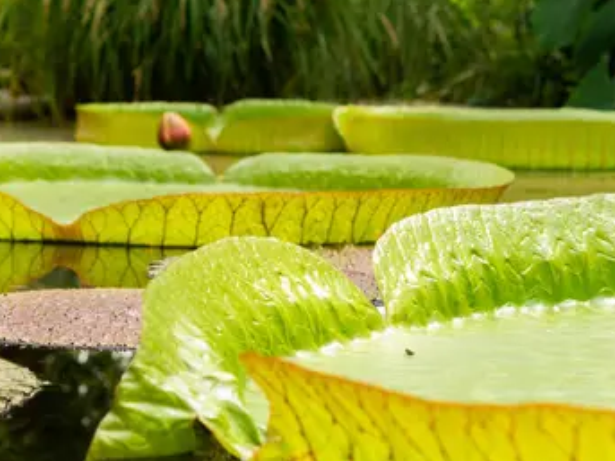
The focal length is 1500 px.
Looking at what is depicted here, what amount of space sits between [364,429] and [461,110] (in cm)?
362

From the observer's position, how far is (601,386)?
1.01 m

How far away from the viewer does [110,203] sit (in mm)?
2310

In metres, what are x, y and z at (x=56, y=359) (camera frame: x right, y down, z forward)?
(-0.23, 0.12, 1.36)

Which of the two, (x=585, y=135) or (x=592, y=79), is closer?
(x=585, y=135)

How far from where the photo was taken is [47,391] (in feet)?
4.02

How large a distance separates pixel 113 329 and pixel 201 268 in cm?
41

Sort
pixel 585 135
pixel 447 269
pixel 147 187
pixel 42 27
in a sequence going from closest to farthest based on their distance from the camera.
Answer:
pixel 447 269
pixel 147 187
pixel 585 135
pixel 42 27

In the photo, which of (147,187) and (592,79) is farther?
(592,79)

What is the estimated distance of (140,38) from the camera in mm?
5170

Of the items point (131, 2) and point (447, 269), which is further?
point (131, 2)

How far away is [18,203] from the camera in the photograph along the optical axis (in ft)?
7.40

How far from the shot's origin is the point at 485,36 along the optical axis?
6.45m

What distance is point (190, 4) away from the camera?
198 inches

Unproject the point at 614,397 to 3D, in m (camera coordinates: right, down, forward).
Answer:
(0.20, 0.11, 0.98)

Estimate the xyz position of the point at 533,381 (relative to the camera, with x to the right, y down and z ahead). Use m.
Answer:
(0.15, 0.10, 1.03)

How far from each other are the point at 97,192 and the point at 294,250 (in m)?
1.47

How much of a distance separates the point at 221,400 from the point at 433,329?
0.28 m

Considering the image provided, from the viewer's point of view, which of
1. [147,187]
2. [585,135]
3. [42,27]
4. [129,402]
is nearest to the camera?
[129,402]

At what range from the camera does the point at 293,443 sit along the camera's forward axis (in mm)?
949

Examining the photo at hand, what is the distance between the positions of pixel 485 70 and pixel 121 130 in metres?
2.26

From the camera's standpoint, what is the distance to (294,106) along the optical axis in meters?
4.53

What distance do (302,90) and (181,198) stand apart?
3.26 meters
